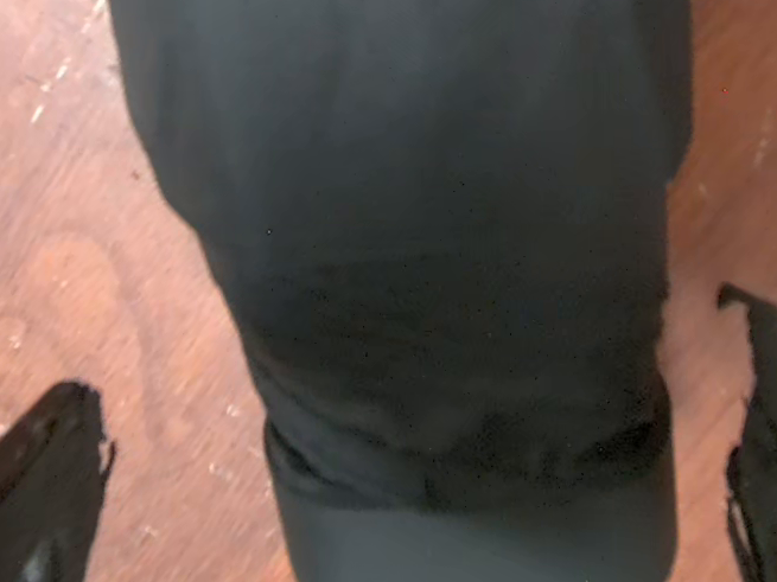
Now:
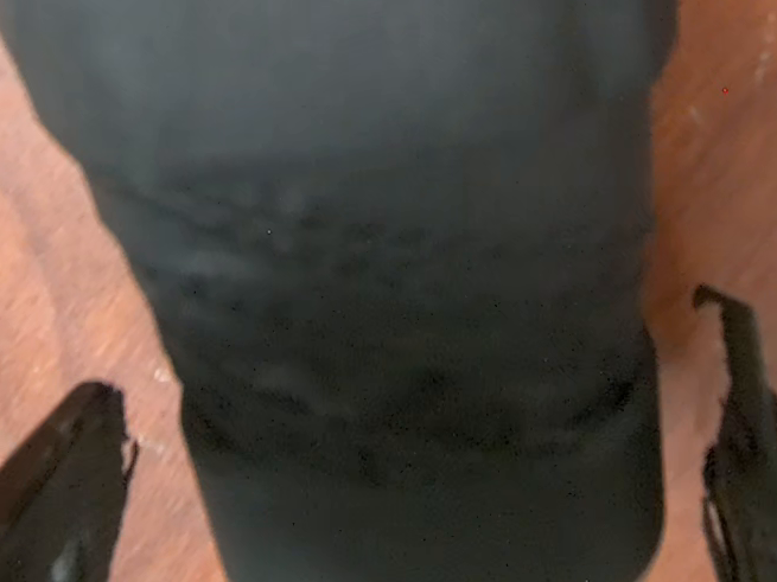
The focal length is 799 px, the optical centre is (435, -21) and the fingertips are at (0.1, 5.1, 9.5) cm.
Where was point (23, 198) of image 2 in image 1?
[118, 252]
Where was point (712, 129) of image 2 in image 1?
[718, 204]
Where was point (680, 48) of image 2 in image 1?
[693, 139]
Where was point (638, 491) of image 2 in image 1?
[656, 521]
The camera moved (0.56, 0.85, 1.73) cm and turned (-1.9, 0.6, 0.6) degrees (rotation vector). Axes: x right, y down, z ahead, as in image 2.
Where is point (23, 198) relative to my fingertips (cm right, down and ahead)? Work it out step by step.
Match in image 1: (118, 252)
Lens distortion: small
Without the rotation = (118, 252) rotated by (1.9, -0.6, -0.6) degrees = (114, 227)
Shift in x = 114 − 23 = 91 px
Pixels from centre = 114 − 435 = -321 px
Depth = (focal length × move right − pixels from centre × move ahead) ÷ shift = (799 × 0.56 − (-321) × 1.73) ÷ 91 = (447.44 − (-555.33)) ÷ 91 = 1002.77 ÷ 91 = 11.0 cm
Right of the camera ≈ -5.7 cm
Down from the camera ≈ 2.8 cm
From the fingertips = (right, down, depth) − fingertips = (-5.7, 2.8, 11.0) − (0.1, 5.1, 9.5) = (-5.8, -2.3, 1.5) cm
Would the fingertips close on that exact spot? no
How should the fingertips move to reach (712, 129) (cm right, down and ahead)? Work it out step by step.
Match in image 1: (718, 204)
Lens distortion: small, but non-square pixels can throw off triangulation
Depth ≈ 9.6 cm
Right of the camera = (x − centre x) × depth ÷ focal length = (712 − 435) × 9.6 ÷ 799 = 3.3 cm
Down from the camera = (y − centre y) × depth ÷ focal length = (129 − (-21)) × 9.6 ÷ 799 = 1.8 cm
From the fingertips = (right, down, depth) − fingertips = (3.3, 1.8, 9.6) − (0.1, 5.1, 9.5) = (3.2, -3.3, 0.1) cm
Would the fingertips close on that exact spot? no
